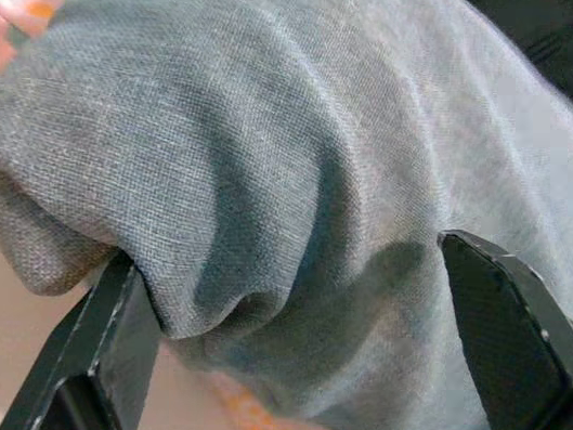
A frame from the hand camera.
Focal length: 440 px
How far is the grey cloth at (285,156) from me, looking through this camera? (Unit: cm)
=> 9.6
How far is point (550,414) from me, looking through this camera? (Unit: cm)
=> 7.3
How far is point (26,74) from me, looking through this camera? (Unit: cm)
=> 8.5
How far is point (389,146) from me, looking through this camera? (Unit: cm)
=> 11.2
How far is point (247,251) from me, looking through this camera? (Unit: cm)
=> 9.5
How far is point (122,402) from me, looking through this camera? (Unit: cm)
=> 7.7
